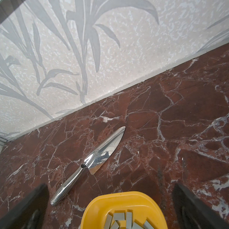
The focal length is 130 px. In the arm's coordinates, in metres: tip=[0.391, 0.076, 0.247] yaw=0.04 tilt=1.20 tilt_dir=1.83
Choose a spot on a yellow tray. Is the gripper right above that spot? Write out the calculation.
Yellow tray: pixel (120, 196)
Spot straight below the gripper: (157, 209)
Offset right in the image ≈ -0.065 m
Offset up in the image ≈ 0.023 m
Image right, in the arm's axes = (cos(yaw), sin(yaw)) = (cos(0.04), sin(0.04)) = (0.999, 0.040)
Image up, in the arm's axes = (-sin(yaw), cos(yaw)) = (-0.040, 0.999)
Move = offset right × image right + offset up × image up = -0.065 × (0.999, 0.040) + 0.023 × (-0.040, 0.999) = (-0.066, 0.020) m
Target = tip + move = (0.391, 0.076) + (-0.066, 0.020) = (0.325, 0.096) m
Length of the move = √((-0.066)² + 0.020²) = 0.069 m
Lined up (within 0.02 m)? 0.069 ≥ 0.02, so no
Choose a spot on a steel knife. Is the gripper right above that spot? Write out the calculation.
Steel knife: pixel (95, 158)
Spot straight below the gripper: (157, 209)
Offset right in the image ≈ -0.156 m
Offset up in the image ≈ 0.122 m
Image right, in the arm's axes = (cos(yaw), sin(yaw)) = (cos(0.04), sin(0.04)) = (0.999, 0.040)
Image up, in the arm's axes = (-sin(yaw), cos(yaw)) = (-0.040, 0.999)
Move = offset right × image right + offset up × image up = -0.156 × (0.999, 0.040) + 0.122 × (-0.040, 0.999) = (-0.161, 0.116) m
Target = tip + move = (0.391, 0.076) + (-0.161, 0.116) = (0.230, 0.192) m
Length of the move = √((-0.161)² + 0.116²) = 0.198 m
Lined up (within 0.02 m)? 0.198 ≥ 0.02, so no
